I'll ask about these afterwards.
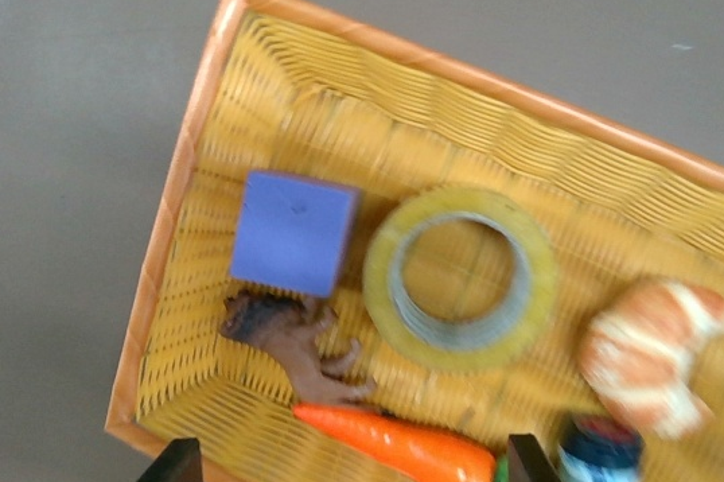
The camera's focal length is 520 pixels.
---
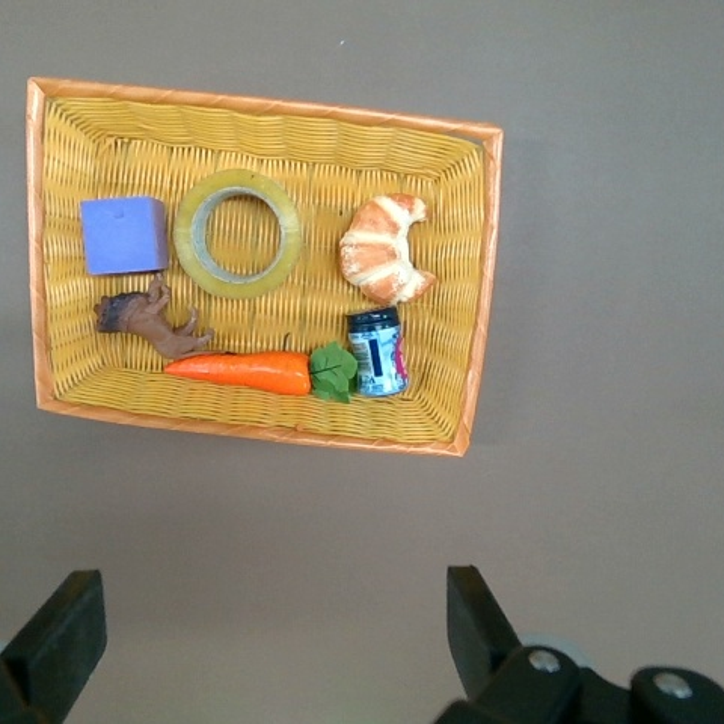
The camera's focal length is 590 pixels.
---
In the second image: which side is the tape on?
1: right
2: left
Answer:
2: left
